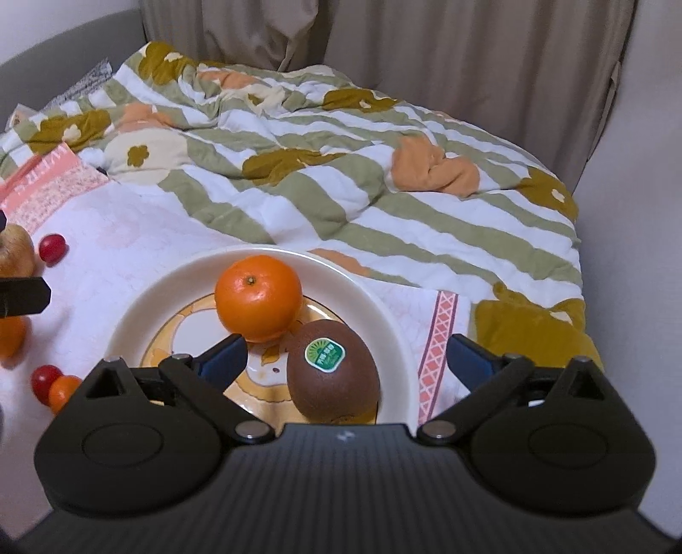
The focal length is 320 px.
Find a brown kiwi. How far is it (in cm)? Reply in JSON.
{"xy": [332, 377], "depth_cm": 15.9}
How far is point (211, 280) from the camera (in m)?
0.223
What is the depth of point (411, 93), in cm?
111.5
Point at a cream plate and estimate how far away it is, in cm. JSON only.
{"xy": [174, 318], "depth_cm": 20.8}
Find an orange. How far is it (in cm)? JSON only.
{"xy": [259, 295], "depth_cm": 18.5}
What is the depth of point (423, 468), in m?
0.045
